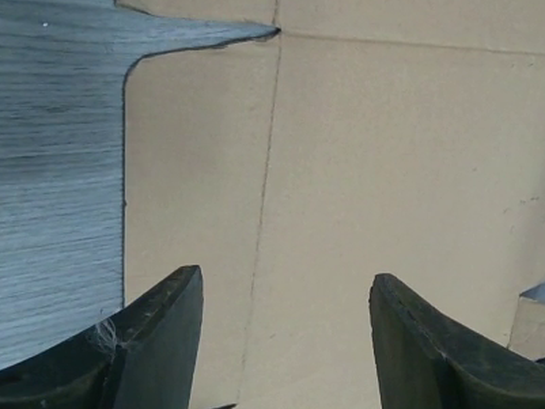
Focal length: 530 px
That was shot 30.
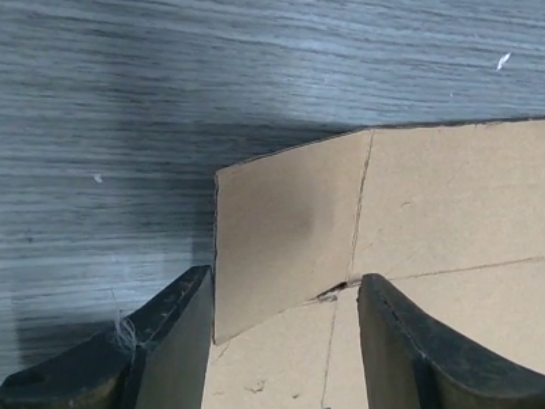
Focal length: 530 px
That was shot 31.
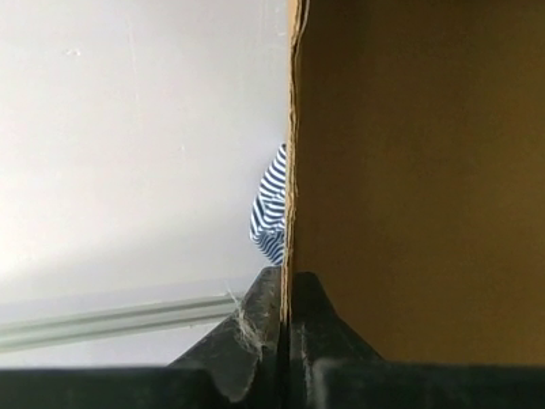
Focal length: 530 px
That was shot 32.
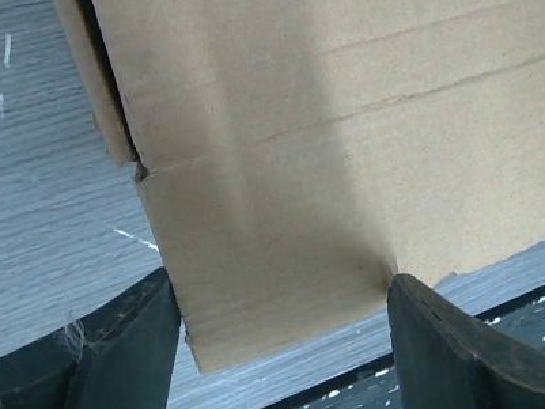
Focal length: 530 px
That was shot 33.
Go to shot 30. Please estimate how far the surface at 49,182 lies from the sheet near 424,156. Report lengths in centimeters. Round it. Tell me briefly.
Estimated: 18 centimetres.

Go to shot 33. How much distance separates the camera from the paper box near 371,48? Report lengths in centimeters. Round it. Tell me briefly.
Its depth is about 13 centimetres.

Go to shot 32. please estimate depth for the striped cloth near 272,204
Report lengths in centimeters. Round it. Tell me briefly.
That's 63 centimetres.

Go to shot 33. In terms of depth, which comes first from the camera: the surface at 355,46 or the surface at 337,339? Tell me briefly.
That would be the surface at 355,46.

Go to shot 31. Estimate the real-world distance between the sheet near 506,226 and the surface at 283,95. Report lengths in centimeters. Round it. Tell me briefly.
Somewhere around 11 centimetres.

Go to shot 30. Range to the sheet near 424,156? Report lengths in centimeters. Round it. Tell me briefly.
Its depth is about 28 centimetres.

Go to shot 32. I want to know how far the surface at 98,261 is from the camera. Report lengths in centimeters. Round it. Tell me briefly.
It's about 73 centimetres away.

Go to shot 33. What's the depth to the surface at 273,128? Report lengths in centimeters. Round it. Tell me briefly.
It's 13 centimetres away.

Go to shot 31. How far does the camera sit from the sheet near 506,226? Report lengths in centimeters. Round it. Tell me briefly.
I'd estimate 20 centimetres.

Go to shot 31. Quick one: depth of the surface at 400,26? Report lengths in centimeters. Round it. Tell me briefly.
15 centimetres from the camera.

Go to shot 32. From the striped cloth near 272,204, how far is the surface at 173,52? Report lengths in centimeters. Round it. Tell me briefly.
That's roughly 20 centimetres.

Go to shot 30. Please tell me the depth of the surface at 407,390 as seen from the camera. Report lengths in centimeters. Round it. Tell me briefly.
Depth: 10 centimetres.

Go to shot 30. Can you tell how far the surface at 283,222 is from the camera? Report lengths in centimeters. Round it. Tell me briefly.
24 centimetres.

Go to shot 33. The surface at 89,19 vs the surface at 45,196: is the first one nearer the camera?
Yes

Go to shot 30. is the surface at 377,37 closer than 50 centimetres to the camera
Yes

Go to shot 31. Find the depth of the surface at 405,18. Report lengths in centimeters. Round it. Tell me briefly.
Somewhere near 15 centimetres.

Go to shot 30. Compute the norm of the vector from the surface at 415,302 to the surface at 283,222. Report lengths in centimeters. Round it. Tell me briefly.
About 13 centimetres apart.

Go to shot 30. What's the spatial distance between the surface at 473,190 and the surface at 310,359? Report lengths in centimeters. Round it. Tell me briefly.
My estimate is 14 centimetres.

